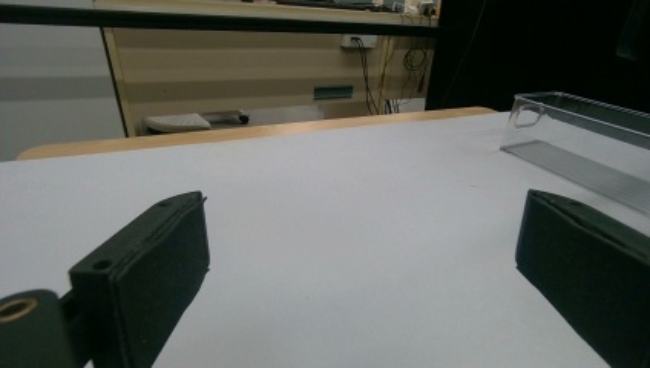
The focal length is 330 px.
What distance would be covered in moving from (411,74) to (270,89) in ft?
2.53

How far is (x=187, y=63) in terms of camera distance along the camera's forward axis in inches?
50.49

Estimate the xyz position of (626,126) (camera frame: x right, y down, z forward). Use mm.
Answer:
(359, -68, 392)

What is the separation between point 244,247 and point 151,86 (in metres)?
1.27

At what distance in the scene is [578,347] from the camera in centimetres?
18.6

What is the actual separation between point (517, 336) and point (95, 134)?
145.1 cm

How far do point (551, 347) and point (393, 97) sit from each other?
1.70 metres

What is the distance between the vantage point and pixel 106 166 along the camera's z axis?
326mm

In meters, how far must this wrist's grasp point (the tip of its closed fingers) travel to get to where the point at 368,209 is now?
0.19

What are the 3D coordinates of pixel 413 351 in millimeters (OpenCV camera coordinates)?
(47, 90, 176)

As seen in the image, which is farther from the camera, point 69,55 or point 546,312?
point 69,55

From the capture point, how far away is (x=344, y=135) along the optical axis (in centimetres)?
45.3

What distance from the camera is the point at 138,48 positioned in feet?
3.90

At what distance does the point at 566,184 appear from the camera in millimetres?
374

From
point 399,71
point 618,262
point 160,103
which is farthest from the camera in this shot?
point 399,71

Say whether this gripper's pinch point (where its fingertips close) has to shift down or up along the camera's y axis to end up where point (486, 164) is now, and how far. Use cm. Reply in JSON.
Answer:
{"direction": "up", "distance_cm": 3.0}

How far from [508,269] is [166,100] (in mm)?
1379

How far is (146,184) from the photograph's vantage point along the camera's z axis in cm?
30.4

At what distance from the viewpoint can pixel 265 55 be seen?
4.580 ft

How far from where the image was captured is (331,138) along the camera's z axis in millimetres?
442

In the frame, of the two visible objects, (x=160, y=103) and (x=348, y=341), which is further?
(x=160, y=103)

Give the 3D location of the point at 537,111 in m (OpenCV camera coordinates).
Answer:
(0.258, -0.088, 0.400)

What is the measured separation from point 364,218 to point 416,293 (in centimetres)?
8.6

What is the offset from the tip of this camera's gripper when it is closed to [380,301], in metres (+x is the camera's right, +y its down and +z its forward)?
(0.024, 0.066, 0.093)

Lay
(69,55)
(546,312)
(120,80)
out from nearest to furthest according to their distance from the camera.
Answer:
(546,312), (69,55), (120,80)

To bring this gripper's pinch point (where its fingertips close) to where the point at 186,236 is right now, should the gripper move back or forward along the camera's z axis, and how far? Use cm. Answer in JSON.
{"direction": "back", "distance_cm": 3.3}
